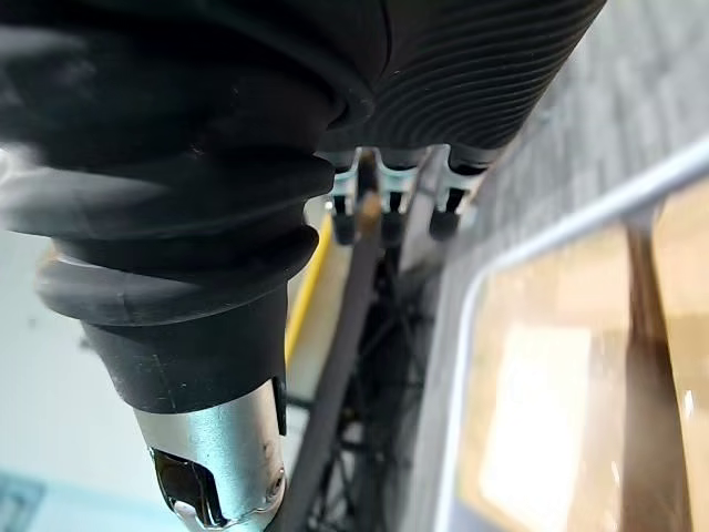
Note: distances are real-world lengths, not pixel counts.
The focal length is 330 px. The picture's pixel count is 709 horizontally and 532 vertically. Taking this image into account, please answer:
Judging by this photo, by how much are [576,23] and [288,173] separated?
2.62 inches

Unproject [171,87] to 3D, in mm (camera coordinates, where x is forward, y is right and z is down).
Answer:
(43, -23, -25)

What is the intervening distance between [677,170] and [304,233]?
0.665 ft

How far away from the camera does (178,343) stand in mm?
67

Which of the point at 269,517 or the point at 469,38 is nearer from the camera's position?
the point at 469,38

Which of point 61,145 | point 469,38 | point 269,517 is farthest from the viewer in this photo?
point 269,517

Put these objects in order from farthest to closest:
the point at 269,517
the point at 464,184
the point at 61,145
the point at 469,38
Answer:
the point at 464,184 → the point at 269,517 → the point at 469,38 → the point at 61,145

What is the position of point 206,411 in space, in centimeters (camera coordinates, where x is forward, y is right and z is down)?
(7.6, -3.2, 3.0)

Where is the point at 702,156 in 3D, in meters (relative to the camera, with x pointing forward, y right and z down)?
(0.156, 0.173, -0.059)

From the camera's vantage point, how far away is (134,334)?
6.4 centimetres

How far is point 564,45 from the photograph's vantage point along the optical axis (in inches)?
2.74

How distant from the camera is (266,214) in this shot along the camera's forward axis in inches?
2.40

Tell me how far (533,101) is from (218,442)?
0.116 metres

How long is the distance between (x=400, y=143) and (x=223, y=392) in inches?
3.29

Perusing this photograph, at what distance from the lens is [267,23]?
1.77 inches

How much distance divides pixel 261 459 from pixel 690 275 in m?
0.182

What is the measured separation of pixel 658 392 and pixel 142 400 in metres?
0.196

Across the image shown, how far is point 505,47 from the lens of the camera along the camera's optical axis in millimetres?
68

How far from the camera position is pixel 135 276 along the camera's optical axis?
0.187 ft

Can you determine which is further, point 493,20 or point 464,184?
point 464,184

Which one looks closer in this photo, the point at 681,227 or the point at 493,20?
the point at 493,20

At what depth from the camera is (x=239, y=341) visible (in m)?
0.073

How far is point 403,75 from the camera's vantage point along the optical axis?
2.87 inches
